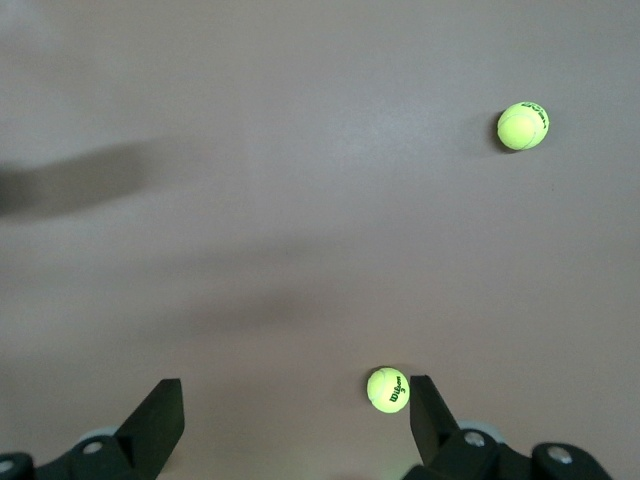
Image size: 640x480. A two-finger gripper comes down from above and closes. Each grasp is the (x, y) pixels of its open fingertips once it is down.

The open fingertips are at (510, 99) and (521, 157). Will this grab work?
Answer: Yes

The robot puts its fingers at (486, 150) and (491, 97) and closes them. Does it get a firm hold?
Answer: No

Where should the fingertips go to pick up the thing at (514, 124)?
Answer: [[513, 98], [524, 156]]

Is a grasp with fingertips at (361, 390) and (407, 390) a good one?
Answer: Yes

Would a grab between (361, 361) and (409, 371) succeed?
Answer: No

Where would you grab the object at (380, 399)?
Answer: [[361, 393], [411, 381]]

